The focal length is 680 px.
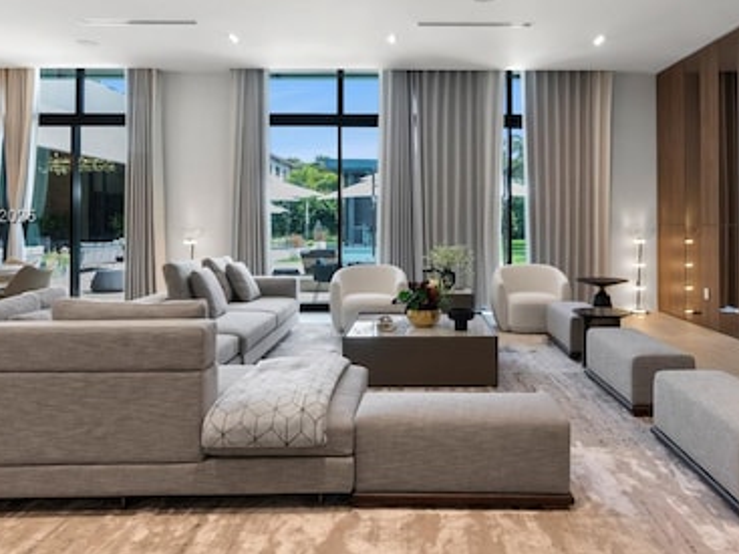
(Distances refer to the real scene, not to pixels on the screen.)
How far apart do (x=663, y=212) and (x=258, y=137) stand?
17.4ft

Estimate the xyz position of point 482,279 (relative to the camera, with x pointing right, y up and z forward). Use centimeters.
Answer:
(146, -1, 870)

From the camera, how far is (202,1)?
234 inches

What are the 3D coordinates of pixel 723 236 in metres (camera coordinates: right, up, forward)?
(3.82, 0.43, 7.03)

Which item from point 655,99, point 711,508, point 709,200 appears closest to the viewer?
point 711,508

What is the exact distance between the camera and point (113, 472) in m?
2.98

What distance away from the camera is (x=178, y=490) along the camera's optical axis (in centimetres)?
298

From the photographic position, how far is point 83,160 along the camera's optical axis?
929cm

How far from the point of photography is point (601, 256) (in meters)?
8.54

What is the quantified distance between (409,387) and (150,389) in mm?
2377

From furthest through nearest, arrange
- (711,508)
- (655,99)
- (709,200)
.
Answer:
1. (655,99)
2. (709,200)
3. (711,508)

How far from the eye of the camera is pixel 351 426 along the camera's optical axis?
293 cm

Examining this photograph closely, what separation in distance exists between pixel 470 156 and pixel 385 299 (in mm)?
2706

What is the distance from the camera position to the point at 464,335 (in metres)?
5.00

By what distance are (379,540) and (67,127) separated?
326 inches

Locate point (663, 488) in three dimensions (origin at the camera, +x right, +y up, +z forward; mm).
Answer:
(1320, -941, 3041)

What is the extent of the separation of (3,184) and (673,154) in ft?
28.6

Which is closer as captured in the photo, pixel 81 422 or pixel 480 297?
pixel 81 422

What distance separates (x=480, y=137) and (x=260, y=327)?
433 cm

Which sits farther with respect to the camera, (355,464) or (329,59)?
(329,59)

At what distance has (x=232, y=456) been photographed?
295 centimetres

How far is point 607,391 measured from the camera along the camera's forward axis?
4.68 metres

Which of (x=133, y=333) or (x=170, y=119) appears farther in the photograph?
(x=170, y=119)
